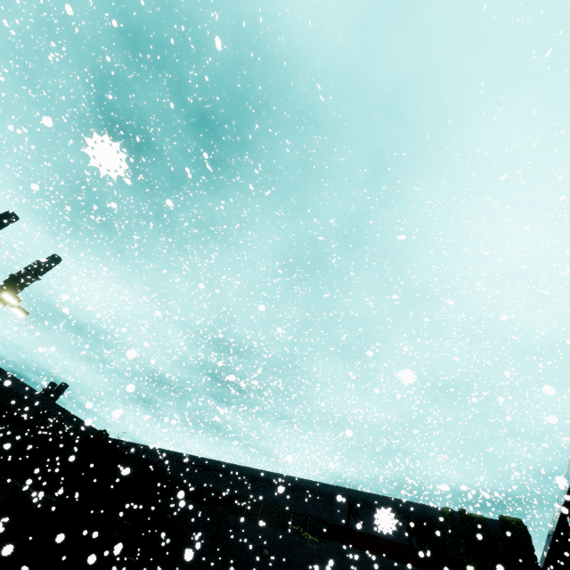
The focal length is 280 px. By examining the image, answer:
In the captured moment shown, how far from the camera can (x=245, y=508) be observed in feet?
82.1

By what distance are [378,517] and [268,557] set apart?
26.9m

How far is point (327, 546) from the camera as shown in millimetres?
20688

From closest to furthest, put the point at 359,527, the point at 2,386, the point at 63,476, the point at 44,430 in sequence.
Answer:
the point at 359,527
the point at 63,476
the point at 2,386
the point at 44,430

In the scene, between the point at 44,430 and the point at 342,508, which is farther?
the point at 44,430

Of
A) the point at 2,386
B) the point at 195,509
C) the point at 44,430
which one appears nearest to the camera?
the point at 195,509

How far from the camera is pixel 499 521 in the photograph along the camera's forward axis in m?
18.0

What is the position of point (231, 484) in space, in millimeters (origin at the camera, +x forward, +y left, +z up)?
(26750, 5057, -18767)

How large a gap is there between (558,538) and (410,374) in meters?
43.0

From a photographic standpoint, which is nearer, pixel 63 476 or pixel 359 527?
pixel 359 527

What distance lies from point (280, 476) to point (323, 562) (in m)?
6.72

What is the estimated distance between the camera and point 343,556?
65.4 feet

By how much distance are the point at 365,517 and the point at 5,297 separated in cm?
2682

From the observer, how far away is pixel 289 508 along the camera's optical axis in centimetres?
2352

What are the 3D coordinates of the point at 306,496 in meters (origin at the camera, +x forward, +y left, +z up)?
(23.66, -1.81, -17.56)

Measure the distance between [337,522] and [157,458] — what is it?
21.8 m

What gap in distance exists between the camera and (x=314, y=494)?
23328 mm

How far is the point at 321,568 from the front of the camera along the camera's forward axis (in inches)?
783

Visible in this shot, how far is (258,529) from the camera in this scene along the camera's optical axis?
23.3 meters

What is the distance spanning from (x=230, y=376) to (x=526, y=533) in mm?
22876

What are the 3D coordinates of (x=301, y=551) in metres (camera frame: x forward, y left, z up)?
(21.06, -1.22, -19.71)

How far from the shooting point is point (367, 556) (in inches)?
765
